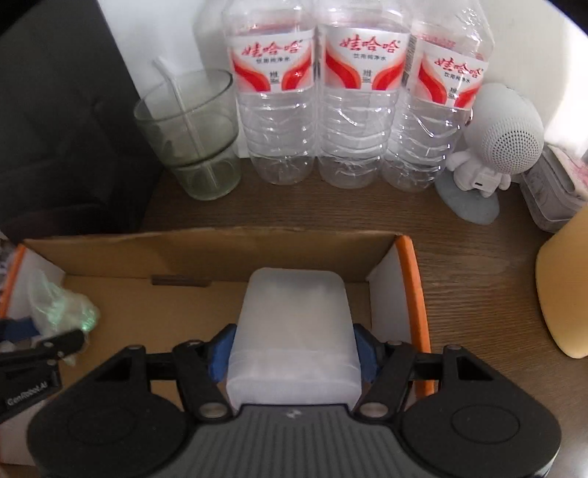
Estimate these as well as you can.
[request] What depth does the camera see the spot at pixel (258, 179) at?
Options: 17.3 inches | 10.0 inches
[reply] 10.0 inches
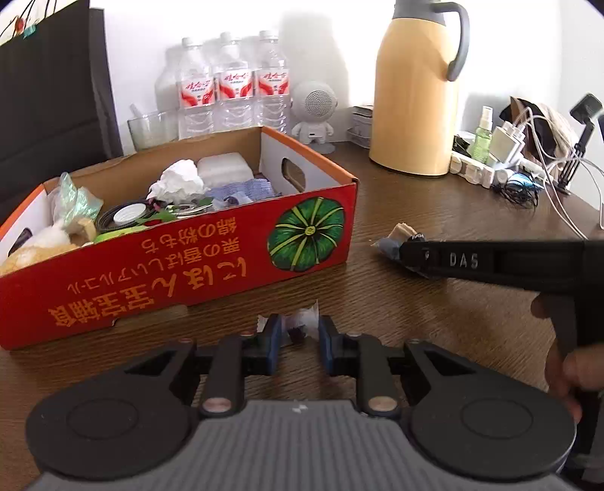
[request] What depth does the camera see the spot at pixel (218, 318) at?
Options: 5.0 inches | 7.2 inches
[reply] 7.2 inches
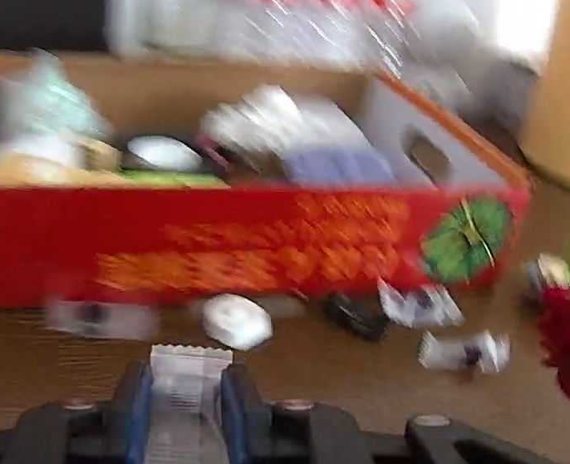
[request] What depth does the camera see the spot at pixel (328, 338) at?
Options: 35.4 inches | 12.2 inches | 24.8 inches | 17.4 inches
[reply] 12.2 inches
